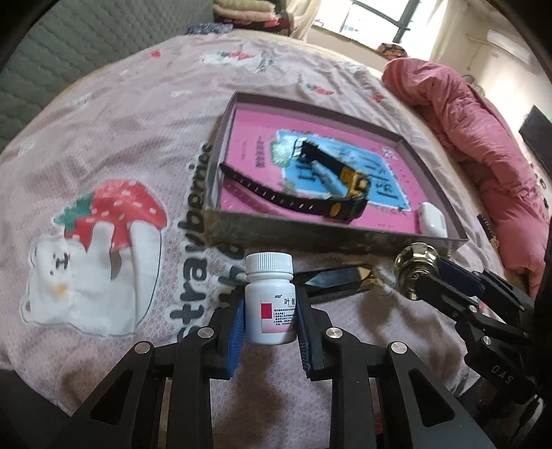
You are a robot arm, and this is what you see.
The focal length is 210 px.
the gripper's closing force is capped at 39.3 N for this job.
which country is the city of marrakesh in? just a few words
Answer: it's in morocco
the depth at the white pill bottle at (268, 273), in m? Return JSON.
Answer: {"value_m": 0.104}
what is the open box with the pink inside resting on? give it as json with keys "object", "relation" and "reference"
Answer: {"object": "open box with pink inside", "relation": "on", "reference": "patterned bedding"}
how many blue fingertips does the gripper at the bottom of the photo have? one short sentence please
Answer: The gripper has two blue fingertips.
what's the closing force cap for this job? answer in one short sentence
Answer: The closing force is capped at 39.3 N.
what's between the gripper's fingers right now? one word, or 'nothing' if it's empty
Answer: bottle
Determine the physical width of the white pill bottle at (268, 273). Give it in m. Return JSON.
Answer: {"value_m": 0.025}
